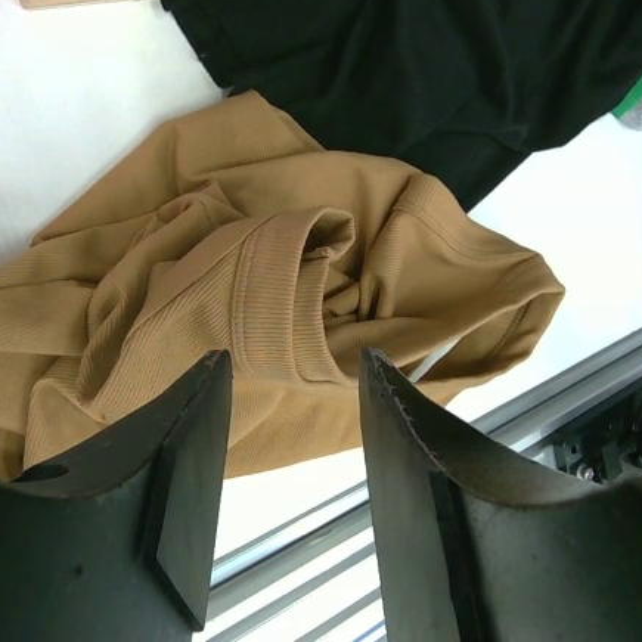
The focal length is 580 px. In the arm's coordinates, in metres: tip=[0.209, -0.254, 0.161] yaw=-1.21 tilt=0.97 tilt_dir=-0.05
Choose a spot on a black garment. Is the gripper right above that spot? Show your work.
Black garment: at (456, 55)
Spot straight below the gripper: (194, 338)
Gap right in the picture: about 0.163 m
Gap up in the picture: about 0.146 m
Picture right, in the arm's axes = (cos(yaw), sin(yaw)) = (cos(-1.21), sin(-1.21)) = (0.353, -0.936)
Picture up, in the arm's axes = (-sin(yaw), cos(yaw)) = (0.936, 0.353)
Move = gap right * picture right + gap up * picture up = 0.163 * (0.353, -0.936) + 0.146 * (0.936, 0.353) = (0.194, -0.101) m
Target = tip + move = (0.209, -0.254) + (0.194, -0.101) = (0.403, -0.355) m
Distance to move = sqrt(0.194^2 + (-0.101)^2) = 0.219 m
Lined up (within 0.02 m)? 0.219 >= 0.02, so no
